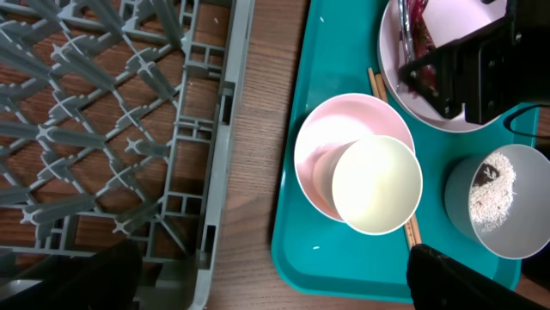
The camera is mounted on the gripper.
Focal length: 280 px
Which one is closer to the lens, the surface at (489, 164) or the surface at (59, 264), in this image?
the surface at (59, 264)
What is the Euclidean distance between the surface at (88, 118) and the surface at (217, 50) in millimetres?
~133 millimeters
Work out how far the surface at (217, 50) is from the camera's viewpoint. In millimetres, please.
~264 millimeters
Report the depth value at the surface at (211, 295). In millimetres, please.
~278 millimeters
